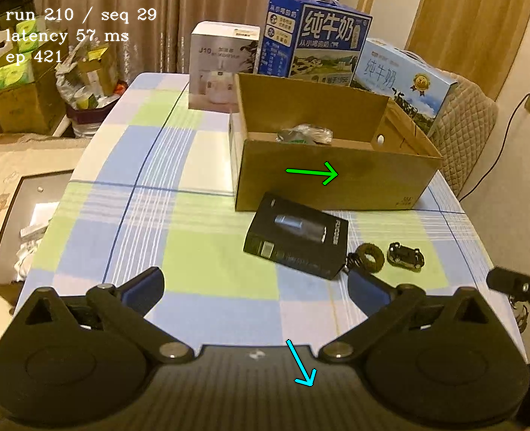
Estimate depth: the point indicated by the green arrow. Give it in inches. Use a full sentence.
The distance between the lens and the point indicated by the green arrow is 15.1 in.

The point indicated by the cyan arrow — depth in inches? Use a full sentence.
From where the picture was taken, the point indicated by the cyan arrow is about 2.0 in away.

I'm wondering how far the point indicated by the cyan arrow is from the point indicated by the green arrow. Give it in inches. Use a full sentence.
Measured in 3D, the distance from the point indicated by the green arrow to the point indicated by the cyan arrow is 14.1 in.

